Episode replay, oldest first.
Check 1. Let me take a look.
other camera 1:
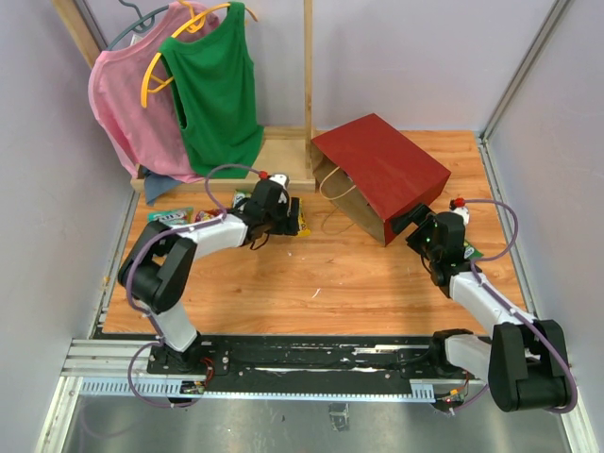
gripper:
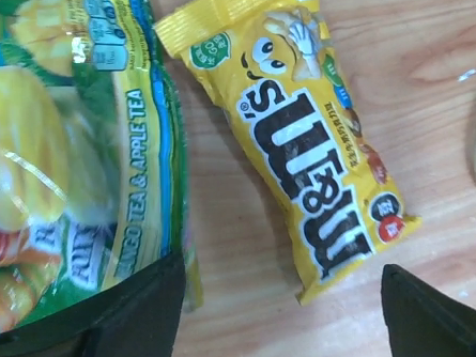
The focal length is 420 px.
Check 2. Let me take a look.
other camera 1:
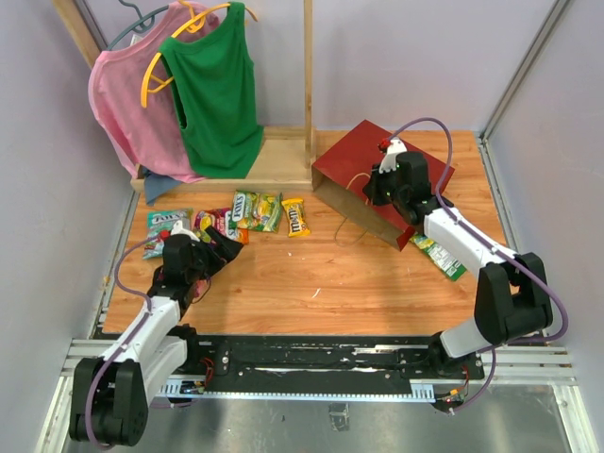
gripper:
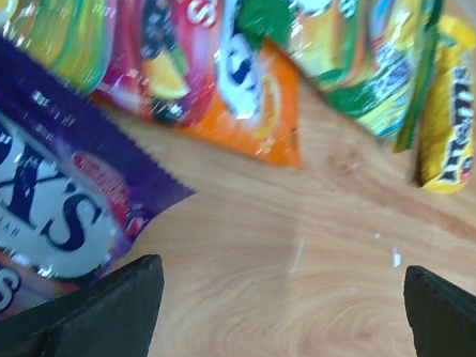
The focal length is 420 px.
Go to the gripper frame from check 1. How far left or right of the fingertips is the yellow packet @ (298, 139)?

0.2 in right

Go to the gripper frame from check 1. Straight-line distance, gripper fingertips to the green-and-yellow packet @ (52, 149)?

~3.3 in

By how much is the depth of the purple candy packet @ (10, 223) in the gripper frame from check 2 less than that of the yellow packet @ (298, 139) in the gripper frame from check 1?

1.2 in

